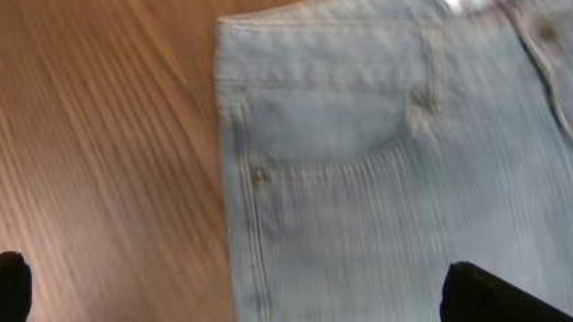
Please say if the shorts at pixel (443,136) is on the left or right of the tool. My answer: right.
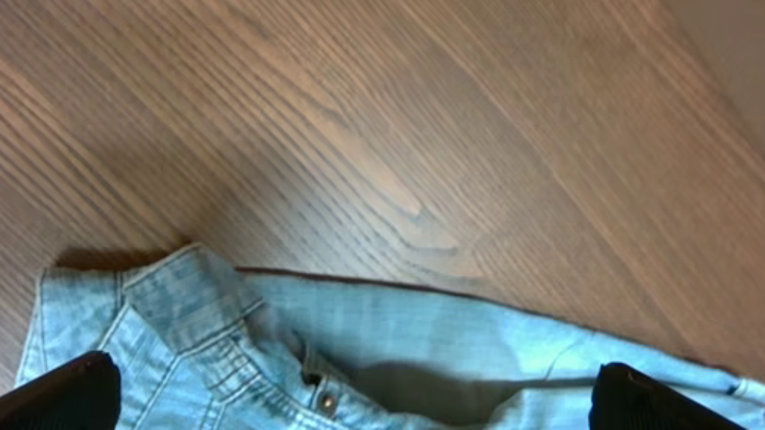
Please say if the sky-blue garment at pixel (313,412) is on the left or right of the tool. My answer: left.
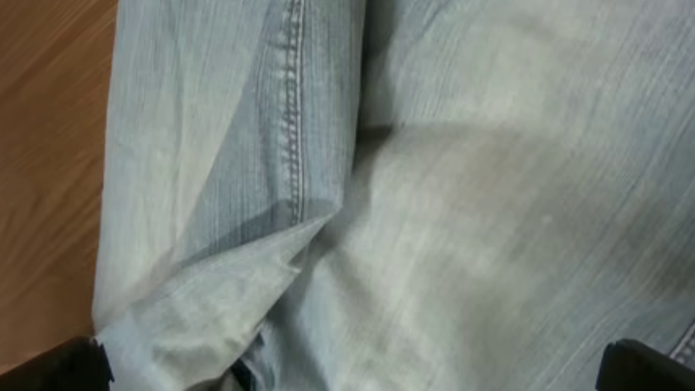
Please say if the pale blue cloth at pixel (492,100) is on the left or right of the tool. My answer: right.
